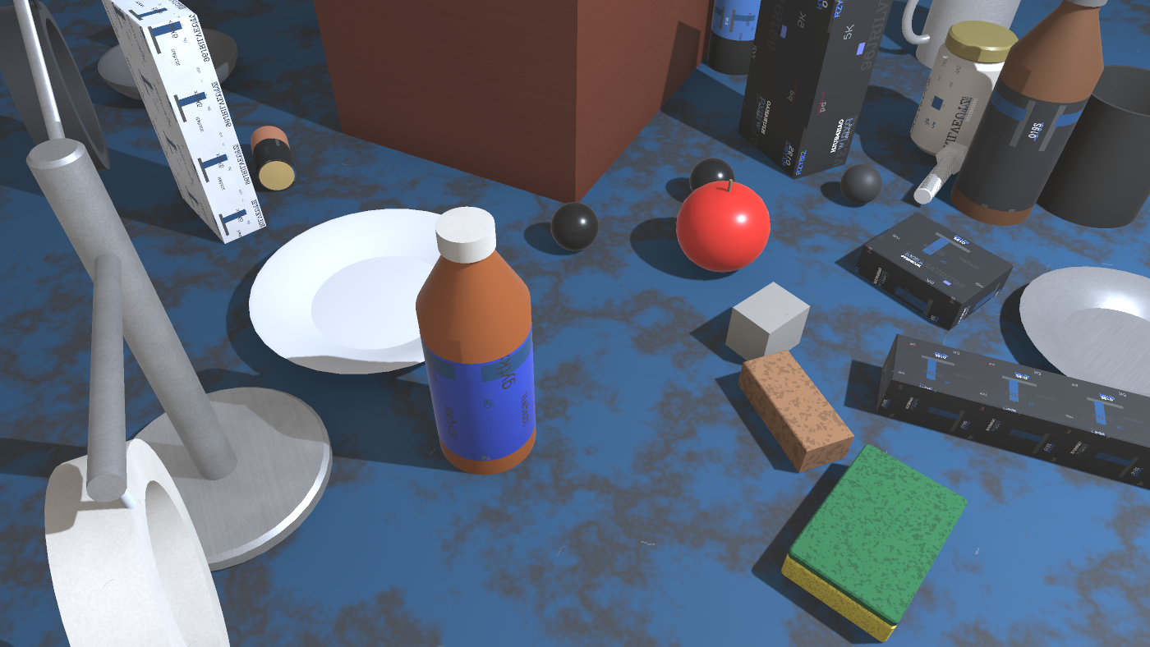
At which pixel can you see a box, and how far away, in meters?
[188,112], 0.577 meters

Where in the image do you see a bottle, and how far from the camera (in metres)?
[477,347], 0.415 metres

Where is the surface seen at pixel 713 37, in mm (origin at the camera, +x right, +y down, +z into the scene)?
(153, -316, 869)

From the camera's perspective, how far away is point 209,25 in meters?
0.96

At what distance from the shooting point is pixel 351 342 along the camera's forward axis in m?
0.57

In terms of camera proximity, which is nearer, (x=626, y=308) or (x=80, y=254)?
(x=80, y=254)

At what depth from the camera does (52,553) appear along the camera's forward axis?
239 millimetres

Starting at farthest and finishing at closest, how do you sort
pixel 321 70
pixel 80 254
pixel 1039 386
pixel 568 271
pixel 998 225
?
pixel 321 70 > pixel 998 225 > pixel 568 271 > pixel 1039 386 > pixel 80 254

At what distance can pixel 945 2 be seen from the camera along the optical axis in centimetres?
85.2

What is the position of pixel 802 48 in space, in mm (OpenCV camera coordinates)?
(193, -234, 669)

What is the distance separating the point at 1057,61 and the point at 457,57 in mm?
465

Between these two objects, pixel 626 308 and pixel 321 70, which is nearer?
pixel 626 308

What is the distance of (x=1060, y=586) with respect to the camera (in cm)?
44.5

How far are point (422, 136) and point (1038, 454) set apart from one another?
1.832ft

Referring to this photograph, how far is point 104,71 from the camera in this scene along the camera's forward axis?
808 mm

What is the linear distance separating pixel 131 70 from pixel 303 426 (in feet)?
1.09

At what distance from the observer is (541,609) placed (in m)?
0.43

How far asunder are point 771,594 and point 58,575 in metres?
0.34

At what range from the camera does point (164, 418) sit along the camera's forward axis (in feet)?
1.66
